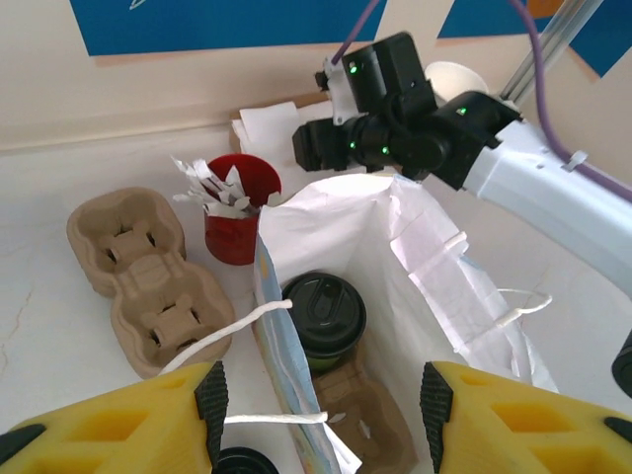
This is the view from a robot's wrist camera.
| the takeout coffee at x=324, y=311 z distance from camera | 37.5 cm |
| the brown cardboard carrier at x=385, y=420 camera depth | 41.5 cm |
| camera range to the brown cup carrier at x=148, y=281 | 39.1 cm |
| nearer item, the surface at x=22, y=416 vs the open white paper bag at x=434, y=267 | the open white paper bag at x=434, y=267 |
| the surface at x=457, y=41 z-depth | 69.3 cm |
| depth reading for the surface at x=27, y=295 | 45.1 cm |
